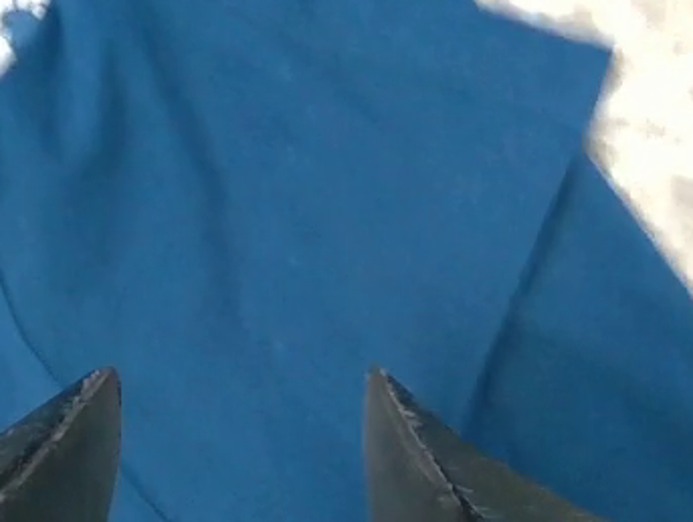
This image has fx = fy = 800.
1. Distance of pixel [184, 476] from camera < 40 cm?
yes
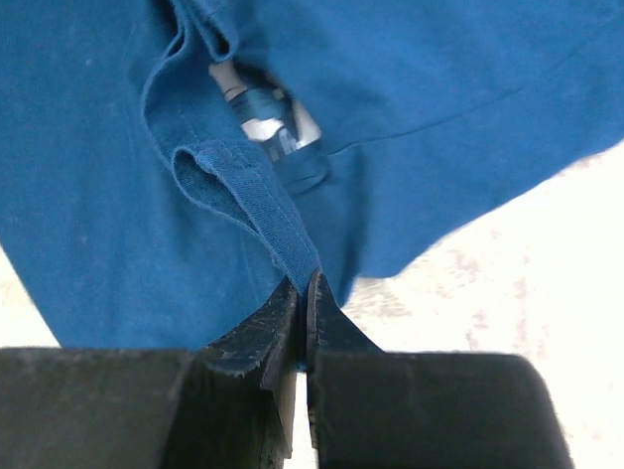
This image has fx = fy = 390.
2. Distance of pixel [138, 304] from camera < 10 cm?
no
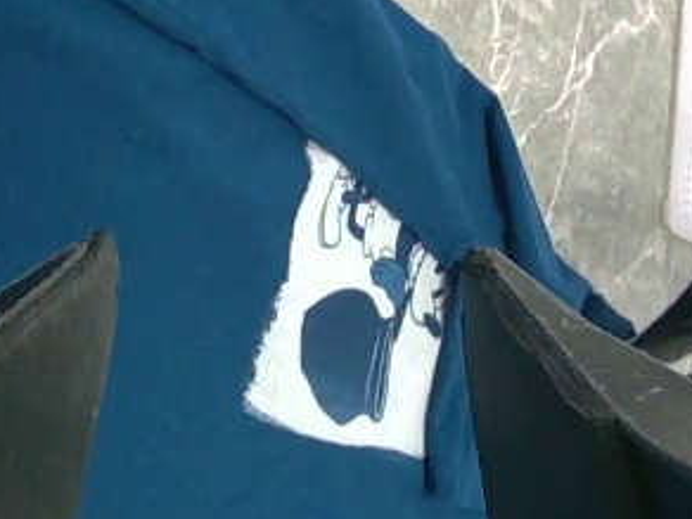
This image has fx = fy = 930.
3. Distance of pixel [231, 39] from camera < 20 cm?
no
